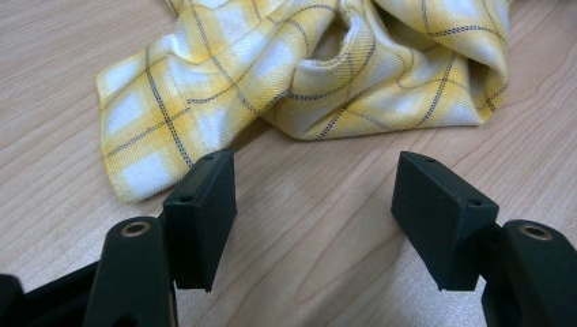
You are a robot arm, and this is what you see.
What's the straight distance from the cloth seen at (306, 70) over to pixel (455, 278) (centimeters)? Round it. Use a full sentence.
The straight-line distance between the cloth seen at (306, 70) and pixel (455, 278) is 7 centimeters.

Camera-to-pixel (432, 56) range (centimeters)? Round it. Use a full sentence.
The camera sees pixel (432, 56) at a depth of 13 centimeters.

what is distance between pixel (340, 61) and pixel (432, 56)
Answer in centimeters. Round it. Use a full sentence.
Going straight from pixel (340, 61) to pixel (432, 56) covers 6 centimeters.

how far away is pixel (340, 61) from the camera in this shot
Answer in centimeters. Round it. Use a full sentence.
The camera is separated from pixel (340, 61) by 10 centimeters.

